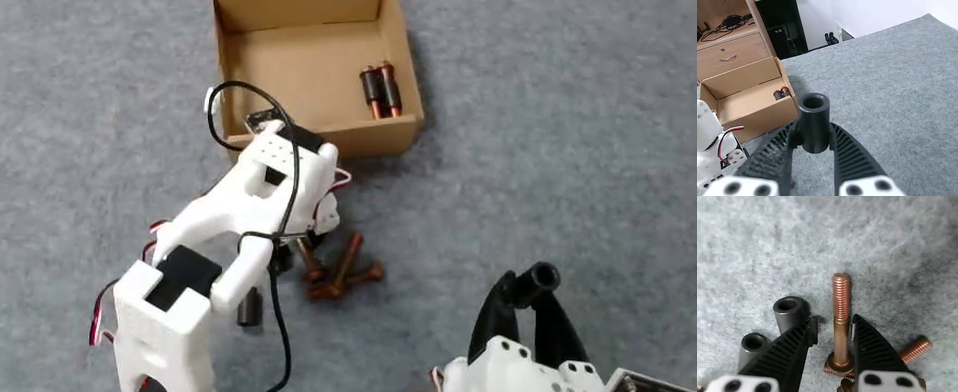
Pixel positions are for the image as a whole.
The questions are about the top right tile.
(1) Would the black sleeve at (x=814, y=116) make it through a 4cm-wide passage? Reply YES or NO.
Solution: YES
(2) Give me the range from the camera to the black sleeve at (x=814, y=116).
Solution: around 11.1cm
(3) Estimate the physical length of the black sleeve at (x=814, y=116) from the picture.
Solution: around 4.3cm
